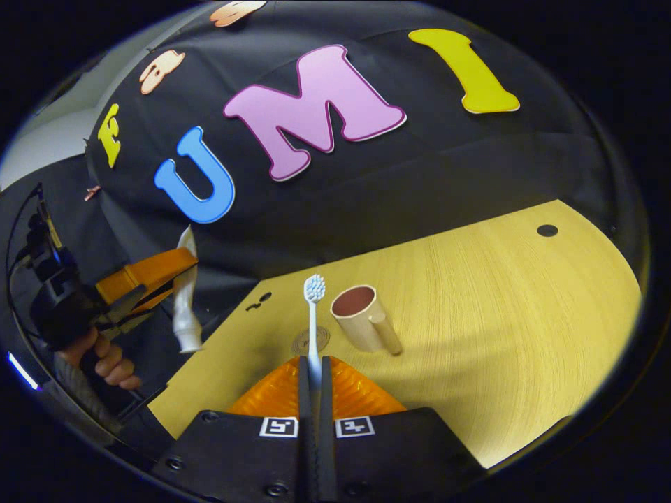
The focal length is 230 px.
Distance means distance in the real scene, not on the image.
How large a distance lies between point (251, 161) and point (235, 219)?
0.745 ft

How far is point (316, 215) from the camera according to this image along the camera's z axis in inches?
23.45

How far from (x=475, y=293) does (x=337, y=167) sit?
414mm

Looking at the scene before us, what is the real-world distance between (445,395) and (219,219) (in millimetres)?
763

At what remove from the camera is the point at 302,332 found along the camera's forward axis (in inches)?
18.42

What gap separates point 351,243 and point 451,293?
1.125 ft

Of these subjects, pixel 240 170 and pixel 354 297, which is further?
pixel 240 170

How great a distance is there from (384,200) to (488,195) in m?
0.275

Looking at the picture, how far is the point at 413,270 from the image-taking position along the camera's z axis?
0.486m

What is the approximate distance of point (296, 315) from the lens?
544mm

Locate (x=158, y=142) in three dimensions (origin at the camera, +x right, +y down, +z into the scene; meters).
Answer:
(-0.575, -0.428, 0.486)

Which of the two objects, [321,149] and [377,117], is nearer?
[377,117]

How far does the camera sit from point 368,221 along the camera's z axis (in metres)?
0.578

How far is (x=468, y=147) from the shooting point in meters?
0.383

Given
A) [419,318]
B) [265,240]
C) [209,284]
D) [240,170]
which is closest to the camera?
[419,318]

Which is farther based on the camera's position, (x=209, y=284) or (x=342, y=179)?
(x=209, y=284)

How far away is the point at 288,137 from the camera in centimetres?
45.7

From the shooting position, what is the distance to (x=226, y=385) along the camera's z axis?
370 mm

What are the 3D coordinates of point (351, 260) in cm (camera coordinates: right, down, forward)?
(4.8, 3.0, 68.2)

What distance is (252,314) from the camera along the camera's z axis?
2.175 feet

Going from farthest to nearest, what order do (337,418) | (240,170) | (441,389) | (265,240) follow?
(265,240) > (240,170) > (441,389) > (337,418)

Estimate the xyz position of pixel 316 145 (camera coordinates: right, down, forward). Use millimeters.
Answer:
(-37, -273, 458)

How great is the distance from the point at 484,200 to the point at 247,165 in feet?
2.012
